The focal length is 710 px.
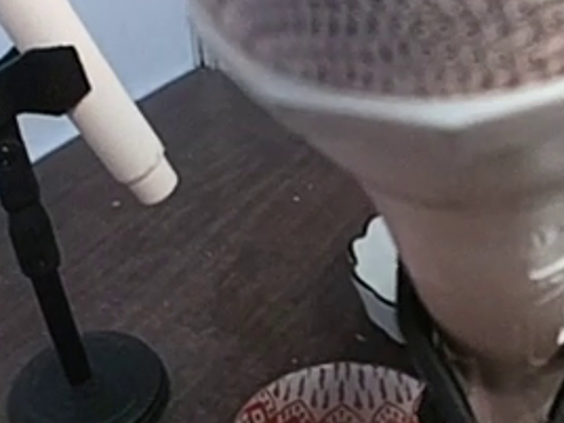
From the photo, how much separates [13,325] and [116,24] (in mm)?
475

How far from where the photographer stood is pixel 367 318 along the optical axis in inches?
19.41

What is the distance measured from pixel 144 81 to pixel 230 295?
0.495 meters

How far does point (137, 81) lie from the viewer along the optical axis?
3.055 feet

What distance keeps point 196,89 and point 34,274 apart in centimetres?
55.4

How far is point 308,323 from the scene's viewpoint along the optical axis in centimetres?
49.7

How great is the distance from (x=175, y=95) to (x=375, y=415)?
1.982ft

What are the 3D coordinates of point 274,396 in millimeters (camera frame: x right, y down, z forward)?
(-5, 98, 367)

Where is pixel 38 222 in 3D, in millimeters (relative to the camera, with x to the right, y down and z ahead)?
(-132, 4, 372)

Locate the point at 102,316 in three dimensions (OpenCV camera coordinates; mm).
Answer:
(-137, 77, 523)

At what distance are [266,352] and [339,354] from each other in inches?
1.98

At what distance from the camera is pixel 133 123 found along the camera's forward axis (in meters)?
0.362

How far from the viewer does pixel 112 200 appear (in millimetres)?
675

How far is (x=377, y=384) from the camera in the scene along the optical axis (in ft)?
1.225

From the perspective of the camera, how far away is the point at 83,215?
656 mm

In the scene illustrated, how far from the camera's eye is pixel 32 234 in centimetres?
37.1

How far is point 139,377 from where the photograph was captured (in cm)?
44.2

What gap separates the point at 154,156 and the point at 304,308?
0.188m
